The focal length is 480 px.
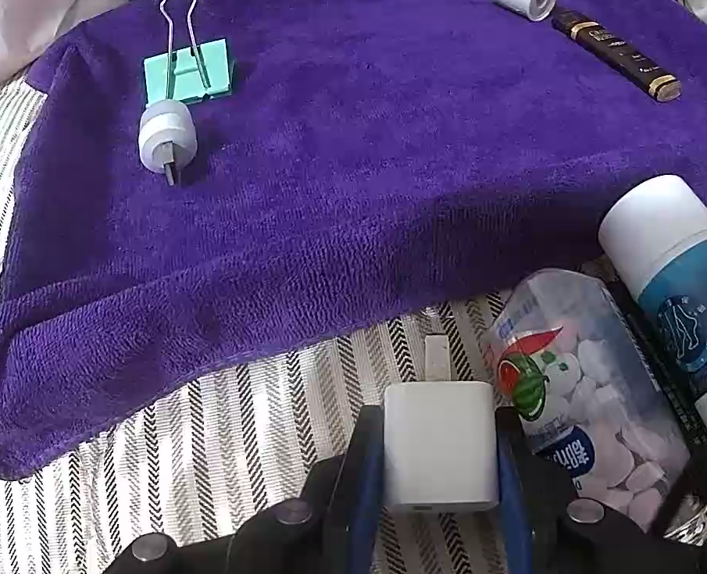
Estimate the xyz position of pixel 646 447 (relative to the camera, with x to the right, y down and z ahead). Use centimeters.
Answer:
(6.9, 3.9, 9.4)

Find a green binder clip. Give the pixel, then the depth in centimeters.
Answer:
[187,69], 19.5 centimeters

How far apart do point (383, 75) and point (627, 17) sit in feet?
0.562

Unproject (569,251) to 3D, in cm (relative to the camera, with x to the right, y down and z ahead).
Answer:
(6.7, -1.1, 13.8)

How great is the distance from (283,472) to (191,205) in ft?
0.328

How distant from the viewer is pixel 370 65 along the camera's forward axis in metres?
0.206

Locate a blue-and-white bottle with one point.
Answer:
(699, 300)

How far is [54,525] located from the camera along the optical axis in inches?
4.57

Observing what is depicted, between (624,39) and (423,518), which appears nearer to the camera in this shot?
(423,518)

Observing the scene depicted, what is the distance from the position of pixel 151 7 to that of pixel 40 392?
0.211m

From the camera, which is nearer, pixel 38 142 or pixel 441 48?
pixel 38 142

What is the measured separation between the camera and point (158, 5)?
0.215m

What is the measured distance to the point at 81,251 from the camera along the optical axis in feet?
0.485

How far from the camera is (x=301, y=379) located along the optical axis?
135mm

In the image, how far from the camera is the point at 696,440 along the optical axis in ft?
0.323

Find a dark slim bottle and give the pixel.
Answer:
[617,55]

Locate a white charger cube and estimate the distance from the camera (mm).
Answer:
(441, 444), 101 mm

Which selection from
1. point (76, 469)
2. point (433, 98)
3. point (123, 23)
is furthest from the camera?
point (123, 23)

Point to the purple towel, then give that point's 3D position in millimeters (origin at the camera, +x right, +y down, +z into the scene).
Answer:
[383,163], at (10, -45, 172)

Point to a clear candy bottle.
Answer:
(590, 393)

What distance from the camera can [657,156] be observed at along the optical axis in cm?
12.3

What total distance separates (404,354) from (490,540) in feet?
0.190

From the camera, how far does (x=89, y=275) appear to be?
13.8cm
